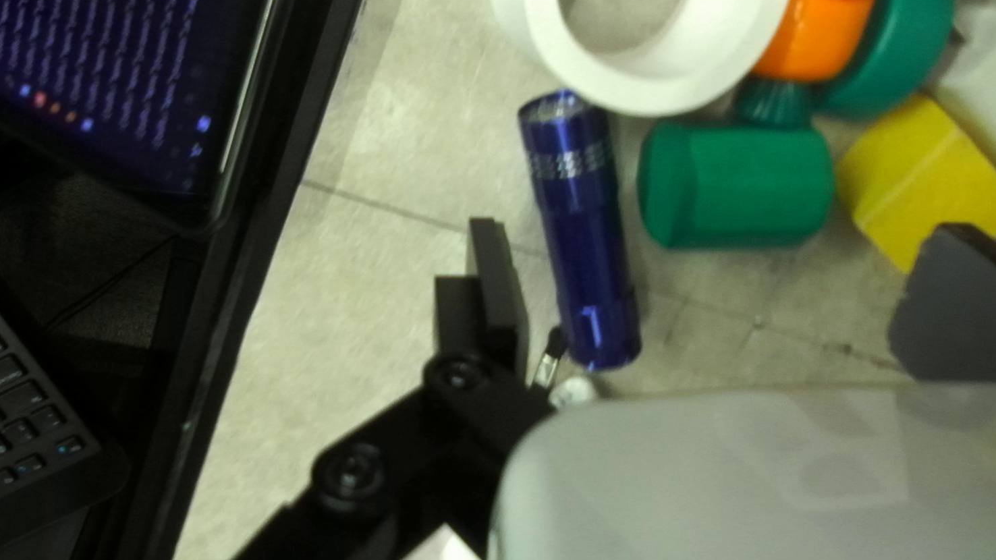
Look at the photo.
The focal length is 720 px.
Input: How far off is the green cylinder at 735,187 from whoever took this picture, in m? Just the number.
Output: 0.196
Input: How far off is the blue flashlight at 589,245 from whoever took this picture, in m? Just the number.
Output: 0.215
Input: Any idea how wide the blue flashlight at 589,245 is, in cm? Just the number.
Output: 2.2
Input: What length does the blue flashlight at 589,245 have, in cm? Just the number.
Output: 9.0
